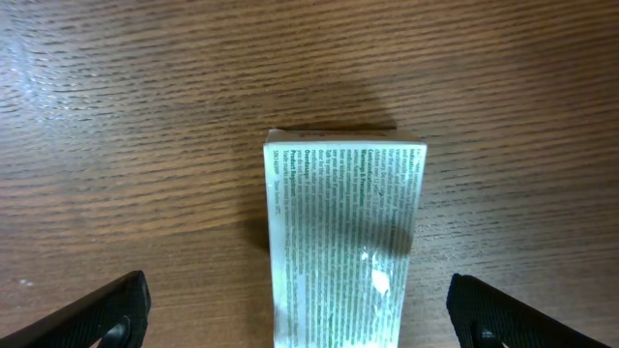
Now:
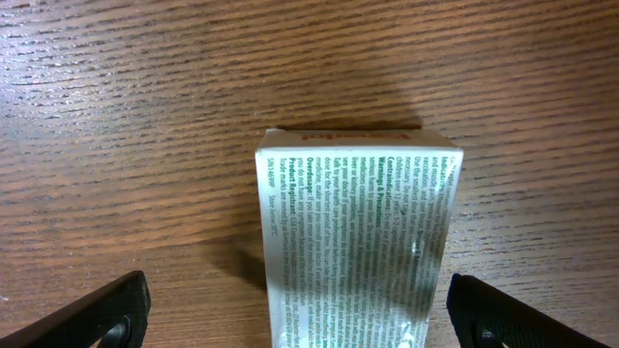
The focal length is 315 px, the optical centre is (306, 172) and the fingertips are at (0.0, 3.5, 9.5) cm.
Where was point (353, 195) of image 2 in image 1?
[341, 180]
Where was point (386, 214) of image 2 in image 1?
[367, 195]
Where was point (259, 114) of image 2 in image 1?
[263, 117]
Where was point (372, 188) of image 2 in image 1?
[356, 174]
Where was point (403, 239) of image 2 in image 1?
[382, 216]
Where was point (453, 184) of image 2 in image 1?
[419, 171]
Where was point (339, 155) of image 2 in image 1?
[330, 148]
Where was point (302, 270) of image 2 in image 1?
[300, 243]
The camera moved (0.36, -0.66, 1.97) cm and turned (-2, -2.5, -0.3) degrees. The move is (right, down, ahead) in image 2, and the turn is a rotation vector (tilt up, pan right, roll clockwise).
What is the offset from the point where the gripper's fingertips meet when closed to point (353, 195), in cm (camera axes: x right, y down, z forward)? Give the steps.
Same point in image 1: (341, 180)
Lens distortion: small
Corrected for the turn = (341, 180) rotated by (2, 2.5, 0.3) degrees = (355, 169)
Parallax in y = 169 − 195 = -26 px
Pixels from centre = 169 − 172 = -3 px
Depth = (focal length × move down − pixels from centre × move ahead) / parallax = (315 × (-0.66) − (-3) × 1.97) / (-26) = (-207.9 − (-5.91)) / (-26) = -201.99 / (-26) = 7.8 cm
Right of the camera = (x − centre x) × depth / focal length = (353 − 306) × 7.8 / 315 = 1.2 cm
Down from the camera = (y − centre y) × depth / focal length = (195 − 172) × 7.8 / 315 = 0.6 cm
From the fingertips = (right, down, depth) − fingertips = (1.2, 0.6, 7.8) − (0.0, 3.5, 9.5) = (1.2, -2.9, -1.7) cm
If I closed now, would that point be between the fingertips? no
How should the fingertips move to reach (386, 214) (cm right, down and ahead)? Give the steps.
Same point in image 1: (367, 195)
Lens distortion: small
Corrected for the turn = (367, 195) rotated by (2, 2.5, 0.3) degrees = (381, 184)
Parallax in y = 184 − 214 = -30 px
Pixels from centre = 184 − 172 = 12 px
Depth = (focal length × move down − pixels from centre × move ahead) / parallax = (315 × (-0.66) − 12 × 1.97) / (-30) = (-207.9 − 23.64) / (-30) = -231.54 / (-30) = 7.7 cm
Right of the camera = (x − centre x) × depth / focal length = (386 − 306) × 7.7 / 315 = 2.0 cm
Down from the camera = (y − centre y) × depth / focal length = (214 − 172) × 7.7 / 315 = 1.0 cm
From the fingertips = (right, down, depth) − fingertips = (2.0, 1.0, 7.7) − (0.0, 3.5, 9.5) = (2.0, -2.5, -1.8) cm
If I closed now, would that point be between the fingertips? no
